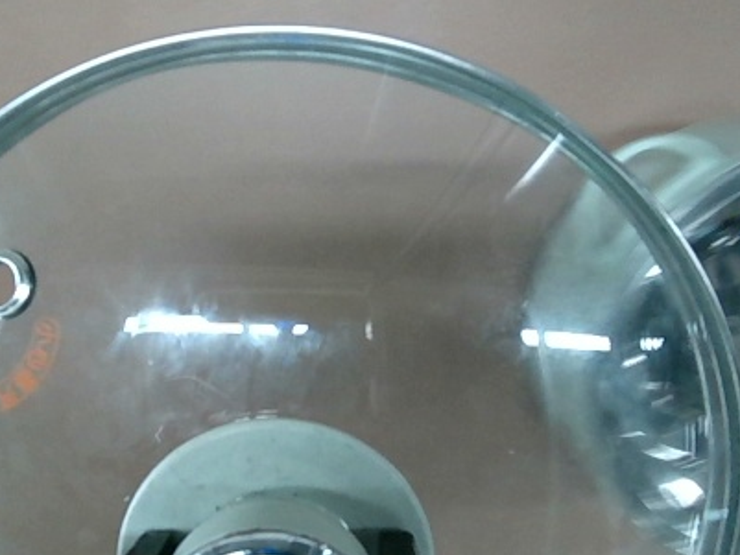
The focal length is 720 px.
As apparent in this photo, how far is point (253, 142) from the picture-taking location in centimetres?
43.6

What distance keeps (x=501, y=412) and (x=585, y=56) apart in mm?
228

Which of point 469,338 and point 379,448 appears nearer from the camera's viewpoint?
point 469,338

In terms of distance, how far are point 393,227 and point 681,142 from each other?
0.17m

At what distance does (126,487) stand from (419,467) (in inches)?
10.87

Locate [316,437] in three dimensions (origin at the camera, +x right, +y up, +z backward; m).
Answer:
(-0.012, -0.035, -0.153)

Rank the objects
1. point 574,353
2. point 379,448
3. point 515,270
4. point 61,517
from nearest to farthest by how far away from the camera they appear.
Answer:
point 61,517
point 574,353
point 515,270
point 379,448

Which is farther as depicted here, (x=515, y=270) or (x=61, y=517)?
(x=515, y=270)

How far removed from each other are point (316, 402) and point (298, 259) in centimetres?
9.0

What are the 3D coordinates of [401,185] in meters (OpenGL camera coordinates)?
(0.018, 0.056, -0.438)

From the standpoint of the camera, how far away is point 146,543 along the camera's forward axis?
14.6 centimetres

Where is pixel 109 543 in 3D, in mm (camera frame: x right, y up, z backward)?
(-77, -79, -204)

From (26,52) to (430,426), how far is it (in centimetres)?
35.1

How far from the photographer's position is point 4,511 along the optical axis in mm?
197

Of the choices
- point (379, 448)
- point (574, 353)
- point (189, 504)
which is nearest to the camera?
point (189, 504)

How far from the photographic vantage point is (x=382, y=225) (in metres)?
0.44

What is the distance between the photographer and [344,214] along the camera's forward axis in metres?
0.44

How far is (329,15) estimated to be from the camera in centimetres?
44.8

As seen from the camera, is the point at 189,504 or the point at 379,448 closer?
the point at 189,504

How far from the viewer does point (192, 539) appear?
0.438 ft

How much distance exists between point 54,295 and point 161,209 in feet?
0.78

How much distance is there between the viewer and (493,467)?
44.9cm

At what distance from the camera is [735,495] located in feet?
0.63
